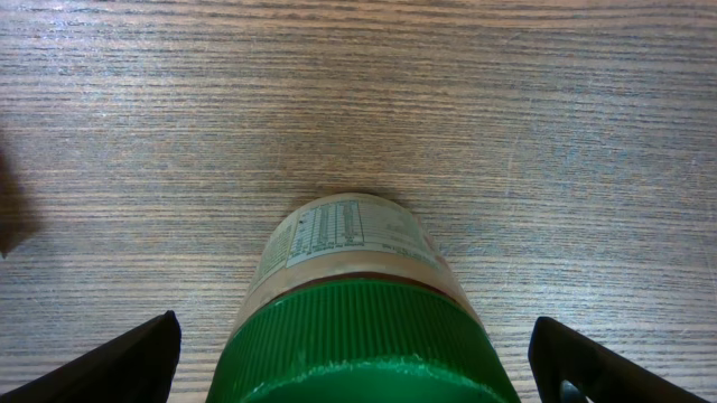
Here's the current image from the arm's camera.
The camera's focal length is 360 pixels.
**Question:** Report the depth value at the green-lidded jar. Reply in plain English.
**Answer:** Around 65 mm.

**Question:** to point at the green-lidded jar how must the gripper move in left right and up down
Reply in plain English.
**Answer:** Shift 1 mm right and 23 mm up.

